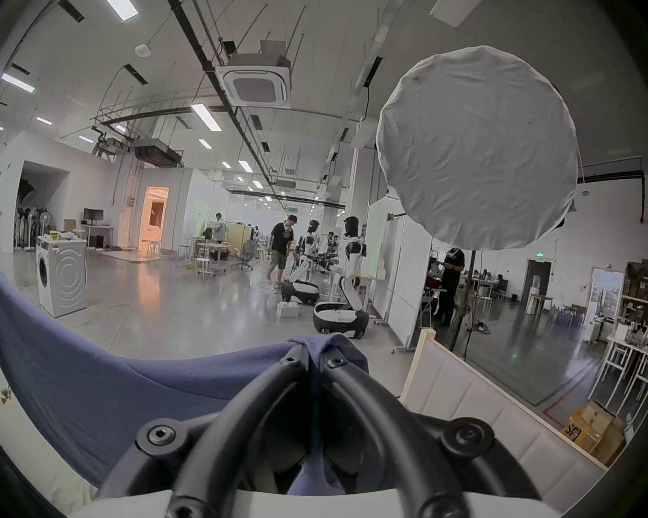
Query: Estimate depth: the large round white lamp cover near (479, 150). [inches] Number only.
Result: 22.1
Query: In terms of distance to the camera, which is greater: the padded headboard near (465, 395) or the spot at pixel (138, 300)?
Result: spot at pixel (138, 300)
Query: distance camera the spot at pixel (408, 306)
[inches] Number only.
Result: 103.0
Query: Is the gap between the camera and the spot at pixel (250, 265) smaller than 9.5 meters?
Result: Yep.
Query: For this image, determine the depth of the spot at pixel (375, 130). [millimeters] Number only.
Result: 3531
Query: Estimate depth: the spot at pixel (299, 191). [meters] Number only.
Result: 7.012
